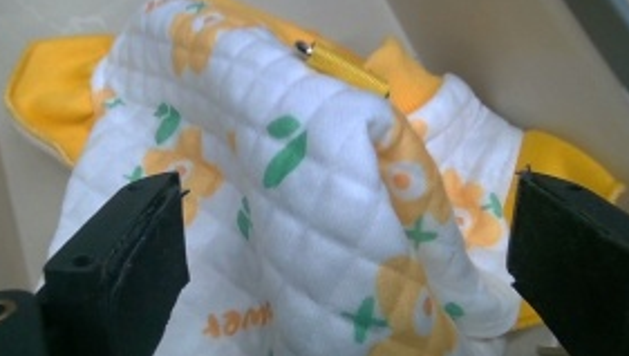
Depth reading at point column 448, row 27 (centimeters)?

18.1 cm

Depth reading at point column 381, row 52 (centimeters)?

16.0 cm

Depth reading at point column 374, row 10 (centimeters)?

21.7 cm

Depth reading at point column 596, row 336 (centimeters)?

7.6 cm

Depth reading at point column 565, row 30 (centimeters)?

13.3 cm

